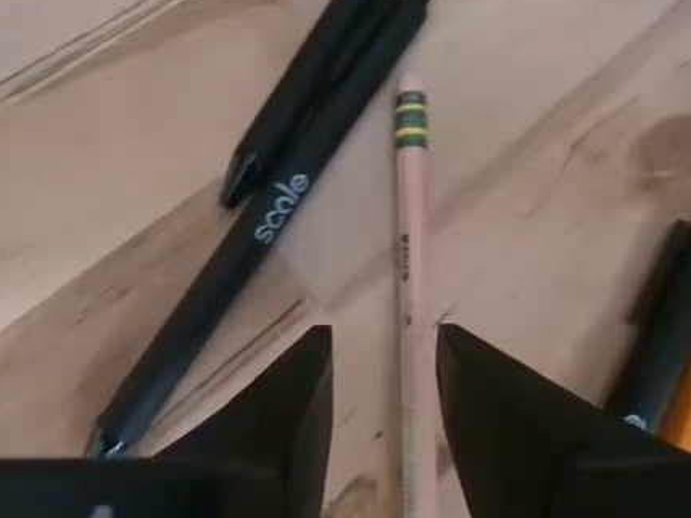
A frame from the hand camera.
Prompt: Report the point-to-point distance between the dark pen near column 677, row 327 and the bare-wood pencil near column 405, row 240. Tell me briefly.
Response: Best guess: 7 centimeters.

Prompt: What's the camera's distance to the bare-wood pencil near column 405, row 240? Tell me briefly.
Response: About 13 centimeters from the camera.

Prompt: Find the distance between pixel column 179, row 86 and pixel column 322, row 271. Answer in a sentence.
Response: The distance is about 6 centimeters.

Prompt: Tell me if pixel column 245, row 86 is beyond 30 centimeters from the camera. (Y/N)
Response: N

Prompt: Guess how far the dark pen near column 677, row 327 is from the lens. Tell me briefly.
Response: 13 centimeters or so.

